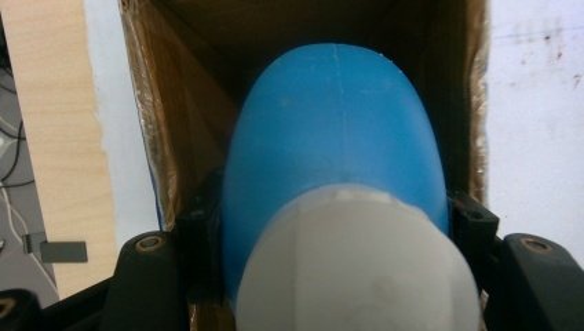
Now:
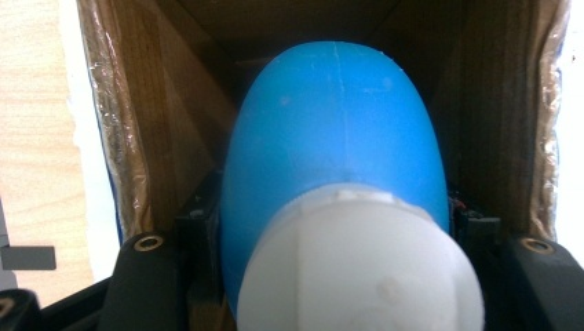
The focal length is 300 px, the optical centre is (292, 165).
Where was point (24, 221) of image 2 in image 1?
[59, 219]
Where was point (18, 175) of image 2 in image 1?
[53, 179]
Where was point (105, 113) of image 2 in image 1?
[148, 126]
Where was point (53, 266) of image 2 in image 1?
[85, 259]
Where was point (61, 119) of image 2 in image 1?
[89, 127]
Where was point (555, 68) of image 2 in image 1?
[482, 82]
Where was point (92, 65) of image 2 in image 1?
[138, 92]
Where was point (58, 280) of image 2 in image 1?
[89, 272]
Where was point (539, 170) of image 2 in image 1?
[473, 160]
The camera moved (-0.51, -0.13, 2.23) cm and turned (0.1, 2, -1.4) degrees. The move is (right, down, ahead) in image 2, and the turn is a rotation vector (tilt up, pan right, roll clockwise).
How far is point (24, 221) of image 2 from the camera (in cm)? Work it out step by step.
Same point in image 1: (59, 219)
Lens distortion: small
Corrected for the turn = (59, 219) rotated by (-0.1, -2, 1.4) degrees = (40, 215)
Shift in x = 40 - 24 = 16 px
Pixels from centre = 40 - 292 = -252 px
Depth = (focal length · move right - pixels from centre · move ahead) / shift = (300 · (-0.51) - (-252) · 2.23) / 16 = (-153 - (-561.96)) / 16 = 408.96 / 16 = 25.6 cm
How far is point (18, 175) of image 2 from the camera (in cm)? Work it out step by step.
Same point in image 1: (53, 179)
Lens distortion: small
Corrected for the turn = (53, 179) rotated by (-0.1, -2, 1.4) degrees = (35, 174)
Shift in x = 35 - 18 = 17 px
Pixels from centre = 35 - 292 = -257 px
Depth = (focal length · move right - pixels from centre · move ahead) / shift = (300 · (-0.51) - (-257) · 2.23) / 17 = (-153 - (-573.11)) / 17 = 420.11 / 17 = 24.7 cm
